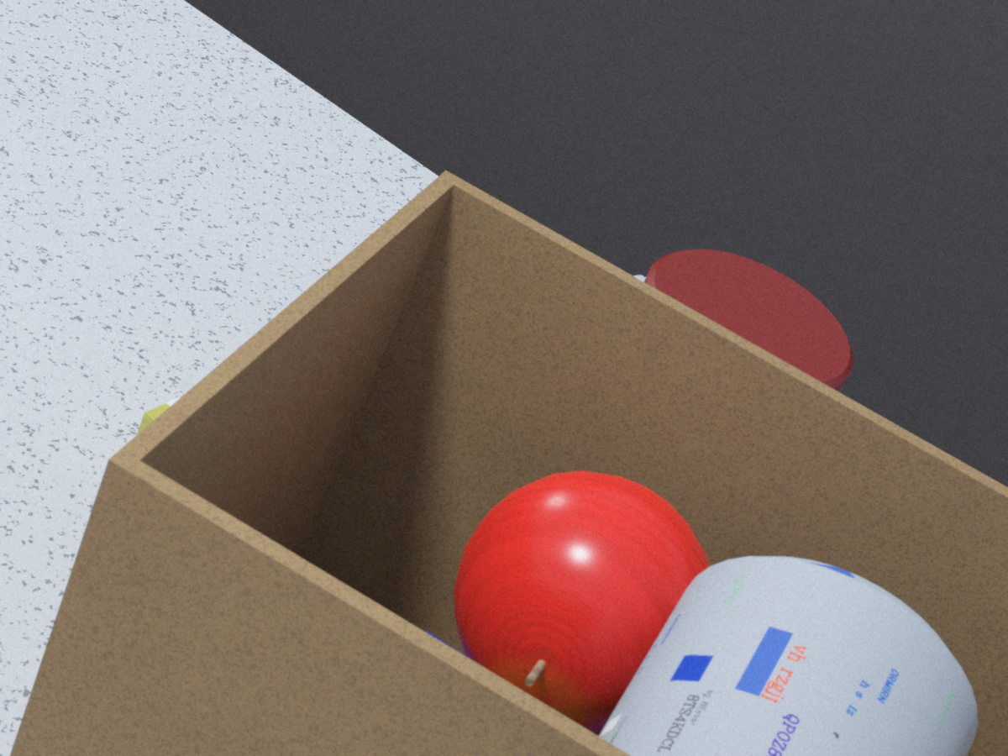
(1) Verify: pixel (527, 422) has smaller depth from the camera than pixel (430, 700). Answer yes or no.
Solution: No
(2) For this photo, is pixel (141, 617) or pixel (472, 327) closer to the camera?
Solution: Pixel (141, 617)
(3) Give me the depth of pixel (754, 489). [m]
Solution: Approximately 0.666 meters
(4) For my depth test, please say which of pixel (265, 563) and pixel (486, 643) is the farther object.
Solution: Pixel (486, 643)
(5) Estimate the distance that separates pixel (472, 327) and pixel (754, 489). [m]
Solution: Approximately 0.104 meters
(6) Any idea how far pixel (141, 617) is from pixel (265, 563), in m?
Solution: Approximately 0.043 meters
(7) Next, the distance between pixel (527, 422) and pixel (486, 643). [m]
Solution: Approximately 0.102 meters
